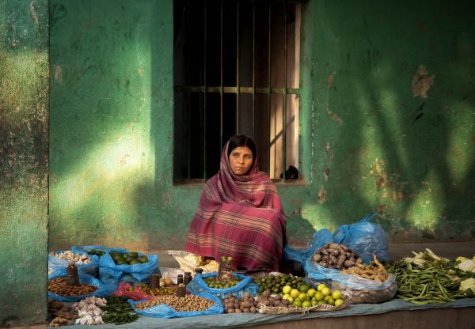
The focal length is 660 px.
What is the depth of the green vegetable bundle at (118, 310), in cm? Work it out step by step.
Edges: (102, 316), (138, 316)
Real span ~ 24.9 cm
Span in the image = 138 - 102 = 36 px
Distance = focal length * real span / span in the image = 660 * 24.9 / 36 = 456.5 cm
